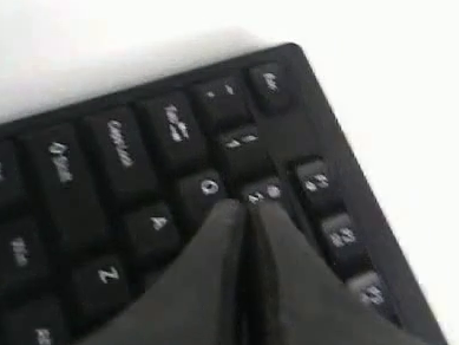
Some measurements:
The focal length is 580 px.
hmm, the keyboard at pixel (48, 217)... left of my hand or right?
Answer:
left
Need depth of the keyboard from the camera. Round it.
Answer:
~17 centimetres
